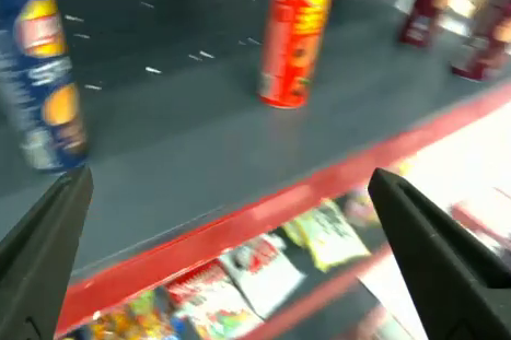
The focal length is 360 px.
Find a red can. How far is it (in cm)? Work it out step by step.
Position in the image: (291, 47)
Opposite edges: (264, 44), (318, 52)
Apparent size = √((318 - 264)² + (52 - 44)²) = 55 px
True size ≈ 7.0 cm
Depth = focal length · true size / apparent size = 360 · 7.0 / 55 = 45.8 cm
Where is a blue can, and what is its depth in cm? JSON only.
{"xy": [32, 81], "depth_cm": 33.5}
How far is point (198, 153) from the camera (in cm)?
43.8
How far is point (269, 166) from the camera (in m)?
0.41
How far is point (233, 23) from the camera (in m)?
0.58
